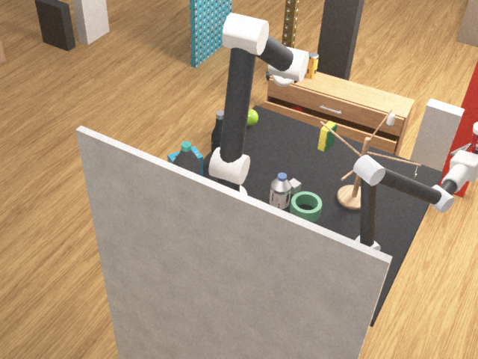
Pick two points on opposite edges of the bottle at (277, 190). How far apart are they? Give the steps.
Real size ≈ 6.4 cm
Opposite edges: (270, 190), (289, 192)
Apparent size = sqrt((289 - 270)^2 + (192 - 190)^2) = 19 px
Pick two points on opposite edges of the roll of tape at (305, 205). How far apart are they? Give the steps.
Real size ≈ 10.2 cm
Opposite edges: (291, 199), (319, 211)
Apparent size = sqrt((319 - 291)^2 + (211 - 199)^2) = 30 px
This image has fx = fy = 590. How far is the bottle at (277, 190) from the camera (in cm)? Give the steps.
Distance from the camera = focal length * real size / apparent size = 590 * 6.4 / 19 = 198.7 cm
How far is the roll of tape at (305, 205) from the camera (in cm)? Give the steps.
Distance from the camera = focal length * real size / apparent size = 590 * 10.2 / 30 = 200.6 cm
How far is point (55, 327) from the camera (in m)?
2.615
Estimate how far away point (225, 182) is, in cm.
190.4
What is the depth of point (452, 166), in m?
1.709
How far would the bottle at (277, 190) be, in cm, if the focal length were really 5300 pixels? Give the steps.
Distance from the camera = focal length * real size / apparent size = 5300 * 6.4 / 19 = 1785.3 cm
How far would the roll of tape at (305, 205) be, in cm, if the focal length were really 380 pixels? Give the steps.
Distance from the camera = focal length * real size / apparent size = 380 * 10.2 / 30 = 129.2 cm
